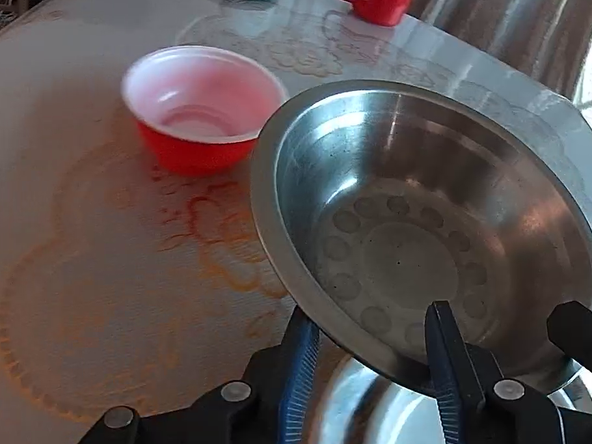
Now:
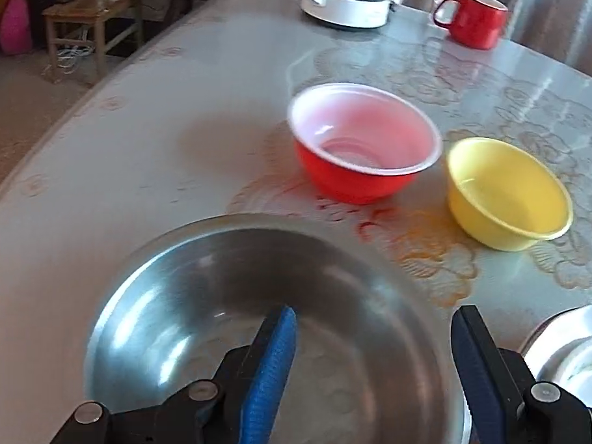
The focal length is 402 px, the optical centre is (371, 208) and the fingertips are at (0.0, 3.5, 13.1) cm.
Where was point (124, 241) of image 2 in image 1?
out of view
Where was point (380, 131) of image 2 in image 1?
[232, 99]
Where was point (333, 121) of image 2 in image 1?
[180, 87]
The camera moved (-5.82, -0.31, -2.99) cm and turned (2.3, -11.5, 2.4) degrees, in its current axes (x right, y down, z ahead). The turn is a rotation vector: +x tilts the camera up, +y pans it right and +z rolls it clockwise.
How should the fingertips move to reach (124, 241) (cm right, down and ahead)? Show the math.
Match in image 1: out of view, so can't triangulate
Depth by eye ≈ 22.7 cm
Right of the camera ≈ -16.2 cm
Down from the camera ≈ 2.2 cm
From the fingertips = (right, down, depth) − fingertips = (-16.2, 2.2, 22.7) − (0.0, 3.5, 13.1) = (-16.2, -1.3, 9.6) cm
Is that point where the fingertips would close? no
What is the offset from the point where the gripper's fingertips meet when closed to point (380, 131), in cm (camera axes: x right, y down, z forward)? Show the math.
Match in image 1: (232, 99)
Lens distortion: too large to triangulate
Depth by eye ≈ 33.5 cm
Right of the camera = (x − centre x) × depth ÷ focal length = (380 − 371) × 33.5 ÷ 402 = 0.8 cm
Down from the camera = (y − centre y) × depth ÷ focal length = (131 − 208) × 33.5 ÷ 402 = -6.4 cm
From the fingertips = (right, down, depth) − fingertips = (0.8, -6.4, 33.5) − (0.0, 3.5, 13.1) = (0.8, -9.9, 20.4) cm
Is that point where the fingertips would close? no
